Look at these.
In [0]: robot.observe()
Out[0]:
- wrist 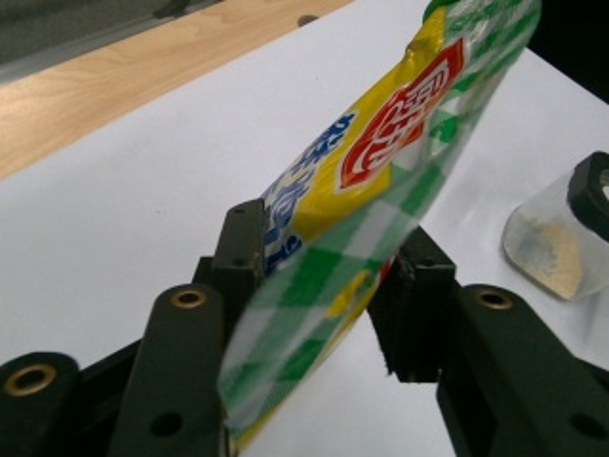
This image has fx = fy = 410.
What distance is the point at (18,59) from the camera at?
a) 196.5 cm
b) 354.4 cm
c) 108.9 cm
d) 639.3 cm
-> c
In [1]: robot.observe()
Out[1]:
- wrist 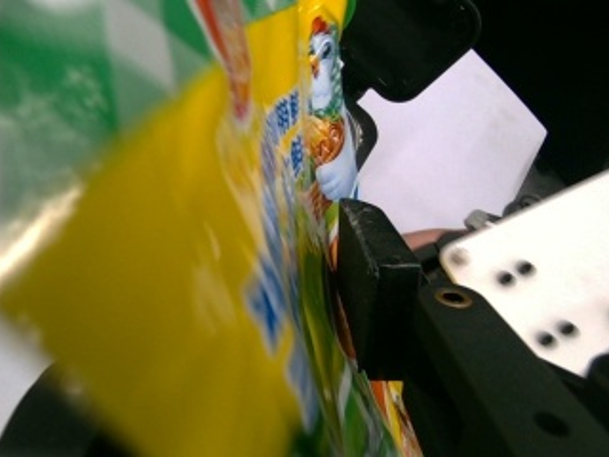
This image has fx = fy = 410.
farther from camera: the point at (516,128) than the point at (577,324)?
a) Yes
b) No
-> a
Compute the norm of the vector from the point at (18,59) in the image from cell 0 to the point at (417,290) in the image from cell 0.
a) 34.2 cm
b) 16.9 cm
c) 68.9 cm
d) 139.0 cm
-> d
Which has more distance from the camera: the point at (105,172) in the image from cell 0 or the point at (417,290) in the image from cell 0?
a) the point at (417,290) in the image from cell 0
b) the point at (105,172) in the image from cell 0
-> b
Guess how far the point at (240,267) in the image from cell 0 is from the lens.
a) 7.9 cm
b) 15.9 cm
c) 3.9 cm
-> a
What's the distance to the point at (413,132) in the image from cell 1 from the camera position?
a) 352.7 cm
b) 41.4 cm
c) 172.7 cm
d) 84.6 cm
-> b
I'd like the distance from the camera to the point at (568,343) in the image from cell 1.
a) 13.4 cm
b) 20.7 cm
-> a
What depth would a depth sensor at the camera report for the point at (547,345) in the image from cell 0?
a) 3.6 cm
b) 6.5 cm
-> b
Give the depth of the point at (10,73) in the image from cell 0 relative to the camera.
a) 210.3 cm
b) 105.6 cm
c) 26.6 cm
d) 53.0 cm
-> b
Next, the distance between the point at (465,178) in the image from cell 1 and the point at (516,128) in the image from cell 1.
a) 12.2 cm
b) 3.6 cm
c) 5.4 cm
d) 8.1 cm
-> a
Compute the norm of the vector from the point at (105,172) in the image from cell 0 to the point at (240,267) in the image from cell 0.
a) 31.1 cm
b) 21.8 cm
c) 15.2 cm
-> b
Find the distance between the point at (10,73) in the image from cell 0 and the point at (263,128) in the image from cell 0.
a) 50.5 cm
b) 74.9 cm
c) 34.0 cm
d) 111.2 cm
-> d
